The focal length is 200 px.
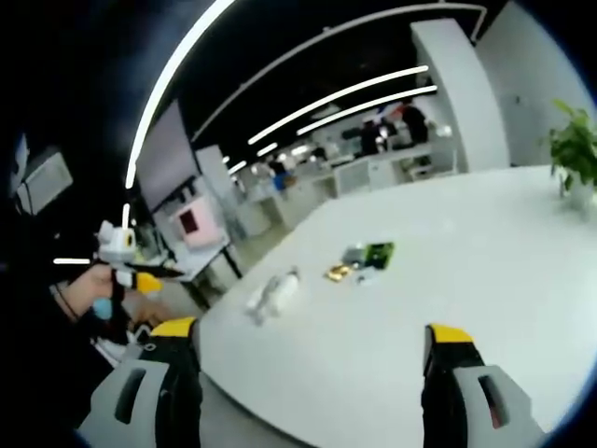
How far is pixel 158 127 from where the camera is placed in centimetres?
58.5

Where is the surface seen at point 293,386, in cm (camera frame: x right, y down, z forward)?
(-3.0, 26.1, 26.3)

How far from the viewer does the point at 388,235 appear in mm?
608

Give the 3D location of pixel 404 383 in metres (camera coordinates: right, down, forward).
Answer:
(0.134, 0.215, 0.200)

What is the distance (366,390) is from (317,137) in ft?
17.63

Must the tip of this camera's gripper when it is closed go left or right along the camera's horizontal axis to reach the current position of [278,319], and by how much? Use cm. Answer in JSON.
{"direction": "left", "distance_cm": 9.0}

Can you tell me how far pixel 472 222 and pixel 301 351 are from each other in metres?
0.58

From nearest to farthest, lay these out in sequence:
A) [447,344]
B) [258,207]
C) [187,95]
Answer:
[447,344]
[187,95]
[258,207]

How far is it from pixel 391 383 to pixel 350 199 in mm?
1061

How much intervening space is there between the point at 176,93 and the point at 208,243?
111.01 inches

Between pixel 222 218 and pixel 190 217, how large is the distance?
3.72 metres

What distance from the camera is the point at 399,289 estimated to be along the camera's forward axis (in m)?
0.38

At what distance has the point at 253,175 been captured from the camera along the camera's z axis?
16.820 ft

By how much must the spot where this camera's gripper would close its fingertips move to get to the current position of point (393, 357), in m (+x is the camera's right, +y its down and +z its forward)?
(0.119, 0.141, 0.124)

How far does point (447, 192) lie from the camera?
0.70 m

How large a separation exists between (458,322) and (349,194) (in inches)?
72.59

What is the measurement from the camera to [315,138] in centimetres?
483.8

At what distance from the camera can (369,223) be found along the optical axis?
2.456 feet

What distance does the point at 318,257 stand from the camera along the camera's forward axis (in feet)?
2.20

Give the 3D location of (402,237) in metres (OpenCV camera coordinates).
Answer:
(0.278, 0.012, 0.558)

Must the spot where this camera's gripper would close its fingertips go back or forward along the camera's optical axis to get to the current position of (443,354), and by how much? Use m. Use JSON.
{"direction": "back", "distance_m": 0.065}

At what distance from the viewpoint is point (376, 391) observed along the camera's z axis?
208mm

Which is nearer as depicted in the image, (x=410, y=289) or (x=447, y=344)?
(x=447, y=344)

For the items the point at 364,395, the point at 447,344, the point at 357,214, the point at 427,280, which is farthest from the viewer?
the point at 357,214

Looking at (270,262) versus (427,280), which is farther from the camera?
(270,262)

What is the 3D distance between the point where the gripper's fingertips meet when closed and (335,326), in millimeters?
275

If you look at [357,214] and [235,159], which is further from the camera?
[235,159]
